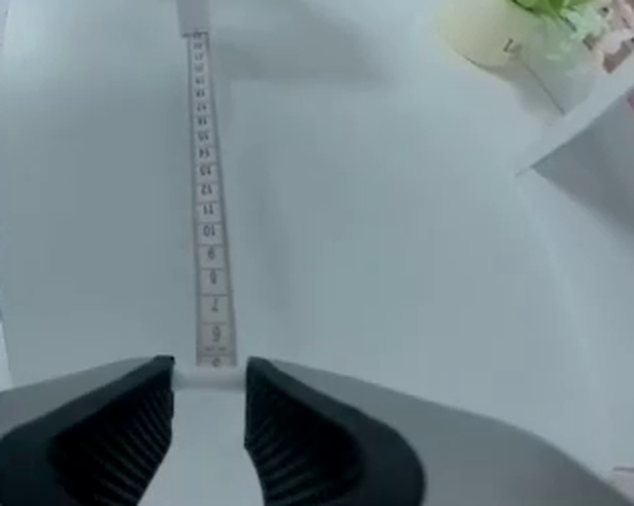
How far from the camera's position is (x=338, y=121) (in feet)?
0.653

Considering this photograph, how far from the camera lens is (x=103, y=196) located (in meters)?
0.125

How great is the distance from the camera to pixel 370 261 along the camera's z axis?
0.572 feet

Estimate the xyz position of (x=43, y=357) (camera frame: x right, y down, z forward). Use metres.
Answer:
(-0.112, 0.052, 0.095)

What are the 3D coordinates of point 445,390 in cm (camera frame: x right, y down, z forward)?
(7.3, 7.5, 17.0)

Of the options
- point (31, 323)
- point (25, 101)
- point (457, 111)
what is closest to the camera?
point (31, 323)

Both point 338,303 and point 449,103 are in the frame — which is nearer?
point 338,303

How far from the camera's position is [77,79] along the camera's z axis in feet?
0.440

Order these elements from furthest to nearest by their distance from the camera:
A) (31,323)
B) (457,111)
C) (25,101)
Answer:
(457,111) > (25,101) > (31,323)

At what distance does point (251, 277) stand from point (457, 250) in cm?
13.3

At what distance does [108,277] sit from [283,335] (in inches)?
3.43

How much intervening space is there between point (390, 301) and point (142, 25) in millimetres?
258

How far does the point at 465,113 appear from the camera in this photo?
257 mm

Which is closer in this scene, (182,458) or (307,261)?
(182,458)

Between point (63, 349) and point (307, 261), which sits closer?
point (63, 349)

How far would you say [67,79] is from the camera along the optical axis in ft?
0.430

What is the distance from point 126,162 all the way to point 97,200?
0.089 feet

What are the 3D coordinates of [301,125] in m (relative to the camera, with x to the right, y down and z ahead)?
(-0.007, -0.080, 0.187)

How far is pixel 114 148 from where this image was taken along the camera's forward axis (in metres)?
0.133

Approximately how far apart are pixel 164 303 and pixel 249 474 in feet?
0.287

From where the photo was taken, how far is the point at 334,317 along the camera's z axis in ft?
0.515

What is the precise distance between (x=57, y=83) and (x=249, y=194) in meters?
0.151

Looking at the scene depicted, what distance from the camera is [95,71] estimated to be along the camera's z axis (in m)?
0.141
